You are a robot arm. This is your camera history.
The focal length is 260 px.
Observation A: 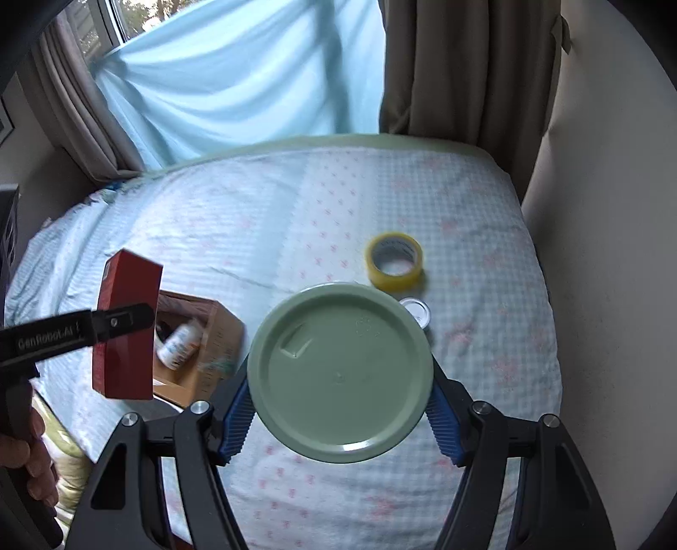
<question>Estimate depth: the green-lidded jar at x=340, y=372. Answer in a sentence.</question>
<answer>The photo places the green-lidded jar at x=340, y=372 at a depth of 8.6 centimetres.</answer>
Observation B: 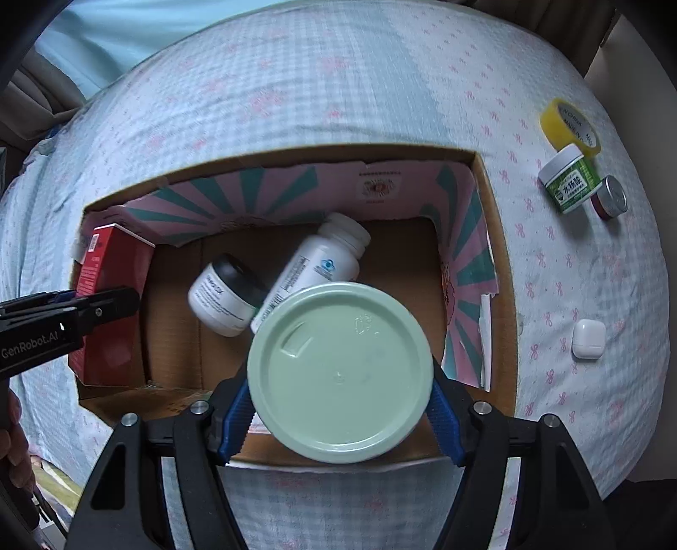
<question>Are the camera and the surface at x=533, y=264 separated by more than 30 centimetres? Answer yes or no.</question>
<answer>no</answer>
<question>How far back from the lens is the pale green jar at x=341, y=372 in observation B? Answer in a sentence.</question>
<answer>The pale green jar at x=341, y=372 in observation B has a depth from the camera of 8.8 centimetres.</answer>
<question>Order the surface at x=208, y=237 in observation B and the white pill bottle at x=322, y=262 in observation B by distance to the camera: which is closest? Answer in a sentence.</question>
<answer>In the comparison between the surface at x=208, y=237 in observation B and the white pill bottle at x=322, y=262 in observation B, the closer to the camera is the white pill bottle at x=322, y=262 in observation B.</answer>
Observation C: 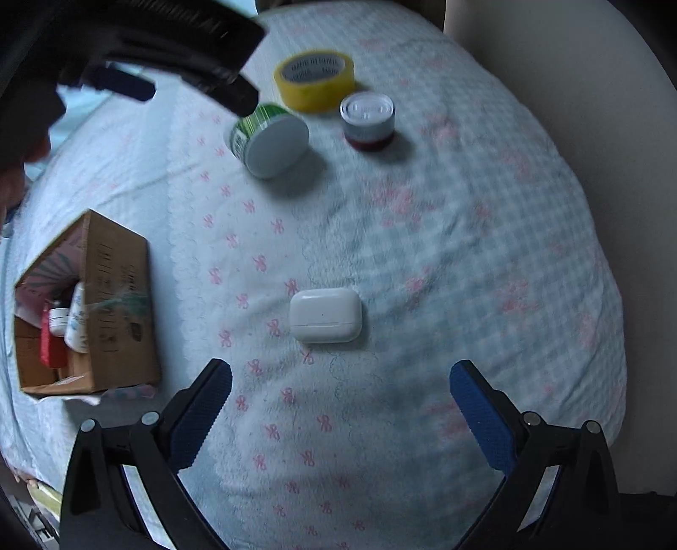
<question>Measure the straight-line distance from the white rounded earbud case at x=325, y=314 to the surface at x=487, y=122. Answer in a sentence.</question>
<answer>The distance from the white rounded earbud case at x=325, y=314 to the surface at x=487, y=122 is 28.7 centimetres.</answer>
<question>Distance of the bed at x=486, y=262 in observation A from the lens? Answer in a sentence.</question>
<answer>The distance from the camera to the bed at x=486, y=262 in observation A is 40.8 centimetres.</answer>
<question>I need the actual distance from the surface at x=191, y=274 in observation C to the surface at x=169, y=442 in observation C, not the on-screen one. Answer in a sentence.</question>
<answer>As the crow flies, the surface at x=191, y=274 in observation C to the surface at x=169, y=442 in observation C is 20.1 centimetres.</answer>
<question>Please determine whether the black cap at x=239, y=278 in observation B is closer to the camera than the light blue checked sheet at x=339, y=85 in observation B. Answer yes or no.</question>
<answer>yes</answer>
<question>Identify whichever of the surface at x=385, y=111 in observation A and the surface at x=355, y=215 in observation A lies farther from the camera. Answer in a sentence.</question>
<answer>Of the surface at x=385, y=111 in observation A and the surface at x=355, y=215 in observation A, the camera is farther from the surface at x=385, y=111 in observation A.</answer>
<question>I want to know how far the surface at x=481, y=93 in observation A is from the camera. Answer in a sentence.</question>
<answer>The z-distance from the camera to the surface at x=481, y=93 in observation A is 45.6 centimetres.</answer>
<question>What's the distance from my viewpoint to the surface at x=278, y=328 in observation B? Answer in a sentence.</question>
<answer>The surface at x=278, y=328 in observation B has a depth from the camera of 9.1 centimetres.</answer>
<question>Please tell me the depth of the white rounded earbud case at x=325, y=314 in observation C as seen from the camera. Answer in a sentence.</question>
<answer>The white rounded earbud case at x=325, y=314 in observation C has a depth from the camera of 19.6 centimetres.</answer>
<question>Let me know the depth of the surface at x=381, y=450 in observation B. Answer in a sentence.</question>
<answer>The surface at x=381, y=450 in observation B lies at roughly 7.6 centimetres from the camera.</answer>
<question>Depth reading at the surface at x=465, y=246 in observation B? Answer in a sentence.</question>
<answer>The z-distance from the camera to the surface at x=465, y=246 in observation B is 15.0 centimetres.</answer>
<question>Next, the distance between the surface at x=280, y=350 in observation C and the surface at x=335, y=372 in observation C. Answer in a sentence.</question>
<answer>In the real scene, the surface at x=280, y=350 in observation C and the surface at x=335, y=372 in observation C are separated by 4.9 centimetres, point to point.</answer>
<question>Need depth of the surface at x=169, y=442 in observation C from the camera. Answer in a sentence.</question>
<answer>The camera sees the surface at x=169, y=442 in observation C at a depth of 5.7 centimetres.</answer>
